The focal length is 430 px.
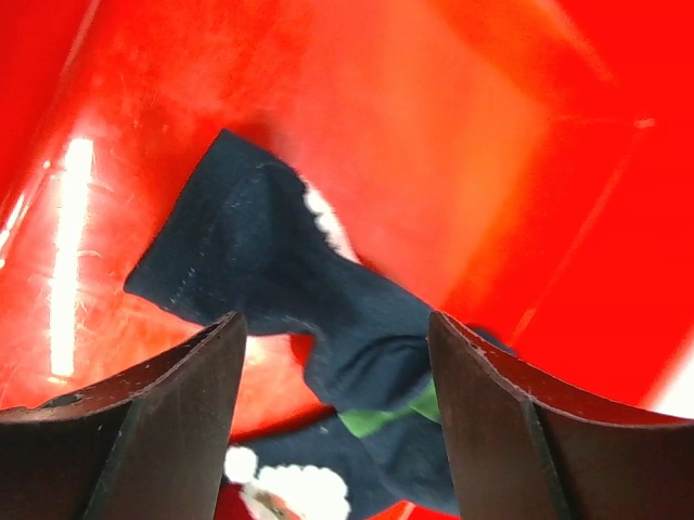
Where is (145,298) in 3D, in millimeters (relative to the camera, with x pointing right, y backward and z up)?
(-74, -157, -13)

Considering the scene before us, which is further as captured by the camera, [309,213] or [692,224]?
[692,224]

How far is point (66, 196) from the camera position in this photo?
5.60 inches

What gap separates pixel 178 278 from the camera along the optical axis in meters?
0.15

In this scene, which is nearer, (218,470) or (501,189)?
(218,470)

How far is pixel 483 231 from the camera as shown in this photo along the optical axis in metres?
0.22

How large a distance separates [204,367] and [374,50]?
0.14 meters

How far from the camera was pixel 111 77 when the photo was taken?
0.14 meters

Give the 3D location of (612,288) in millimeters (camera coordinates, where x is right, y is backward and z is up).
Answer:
(144, -228, -14)

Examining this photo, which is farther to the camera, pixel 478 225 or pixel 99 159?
pixel 478 225

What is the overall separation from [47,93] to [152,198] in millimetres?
43

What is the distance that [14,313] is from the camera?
14.8 centimetres

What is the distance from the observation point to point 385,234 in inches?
7.77

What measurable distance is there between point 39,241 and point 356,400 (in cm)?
14.2

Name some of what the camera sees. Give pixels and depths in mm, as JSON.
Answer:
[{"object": "navy sock", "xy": [254, 256], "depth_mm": 160}]

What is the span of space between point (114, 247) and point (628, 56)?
24.1 centimetres

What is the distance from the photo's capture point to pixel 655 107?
0.727 feet

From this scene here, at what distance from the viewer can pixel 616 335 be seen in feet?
0.72
